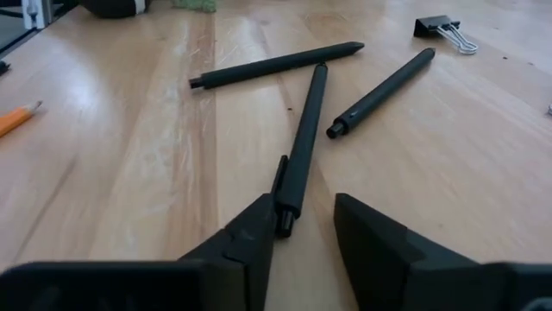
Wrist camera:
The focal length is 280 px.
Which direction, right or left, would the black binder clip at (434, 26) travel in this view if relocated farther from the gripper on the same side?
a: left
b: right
b
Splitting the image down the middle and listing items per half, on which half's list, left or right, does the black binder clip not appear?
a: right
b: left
b
